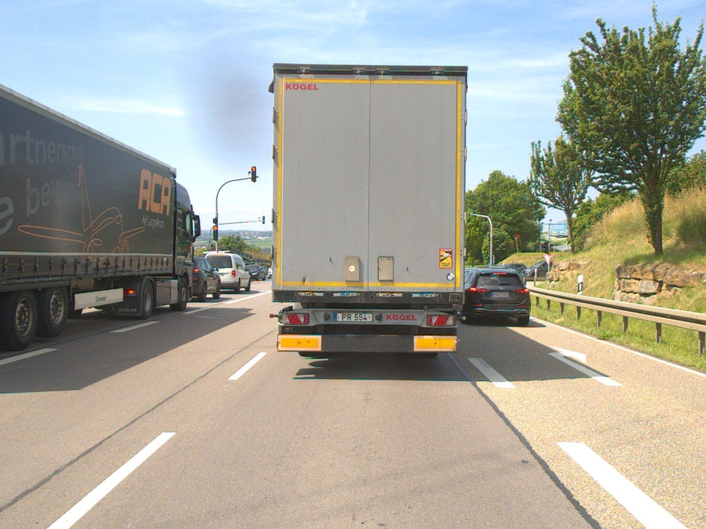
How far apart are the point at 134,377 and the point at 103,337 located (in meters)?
5.33

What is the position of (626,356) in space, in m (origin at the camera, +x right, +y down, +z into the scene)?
(4.75, 1.53, 12.88)

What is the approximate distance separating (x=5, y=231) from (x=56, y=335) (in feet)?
8.80

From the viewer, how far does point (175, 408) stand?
797 cm

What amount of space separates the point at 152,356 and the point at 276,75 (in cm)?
498

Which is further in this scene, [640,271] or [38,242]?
[640,271]

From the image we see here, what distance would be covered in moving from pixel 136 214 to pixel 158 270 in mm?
2359

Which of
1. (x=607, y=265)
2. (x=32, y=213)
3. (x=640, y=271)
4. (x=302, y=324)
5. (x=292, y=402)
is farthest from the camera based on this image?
(x=607, y=265)

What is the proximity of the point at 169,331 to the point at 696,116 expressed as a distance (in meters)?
16.0

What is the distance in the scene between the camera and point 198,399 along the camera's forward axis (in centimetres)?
845

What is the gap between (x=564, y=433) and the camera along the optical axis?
7.01m

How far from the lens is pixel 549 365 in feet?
38.2

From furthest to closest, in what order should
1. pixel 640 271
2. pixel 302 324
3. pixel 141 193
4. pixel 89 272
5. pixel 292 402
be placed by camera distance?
pixel 640 271
pixel 141 193
pixel 89 272
pixel 302 324
pixel 292 402

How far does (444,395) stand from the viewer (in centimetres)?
888

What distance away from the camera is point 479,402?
830 cm

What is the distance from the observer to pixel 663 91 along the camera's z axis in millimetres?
21578

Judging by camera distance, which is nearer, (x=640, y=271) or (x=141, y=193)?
(x=141, y=193)

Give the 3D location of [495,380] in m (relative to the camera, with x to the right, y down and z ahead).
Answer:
(1.90, 1.48, 9.96)

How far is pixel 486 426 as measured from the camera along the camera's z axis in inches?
280

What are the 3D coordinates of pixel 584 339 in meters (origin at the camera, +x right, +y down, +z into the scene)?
(4.98, 1.54, 15.90)

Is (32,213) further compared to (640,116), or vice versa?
(640,116)

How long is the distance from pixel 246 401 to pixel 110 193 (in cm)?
911

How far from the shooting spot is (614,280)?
2572 centimetres
